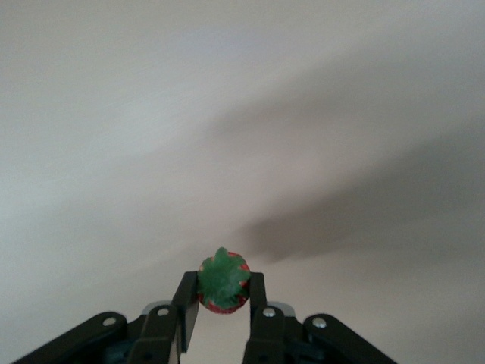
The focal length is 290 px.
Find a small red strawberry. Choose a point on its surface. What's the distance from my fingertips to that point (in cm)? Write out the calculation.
Where the fingertips would meet: pixel (225, 290), depth ≈ 16.4 cm
Small red strawberry: pixel (223, 274), depth ≈ 14.3 cm
Forward = object depth − fingertip depth = 14.3 − 16.4 = -2.1 cm
Right of the fingertips ≈ 0.0 cm
Down from the fingertips ≈ -1.5 cm
Straight-line distance = √(forward² + right² + down²) = √((-2.1)² + 0.0² + (-1.5)²) = 2.6 cm
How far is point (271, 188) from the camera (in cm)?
19.9
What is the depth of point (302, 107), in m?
0.18
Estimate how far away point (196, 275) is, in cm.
15.6
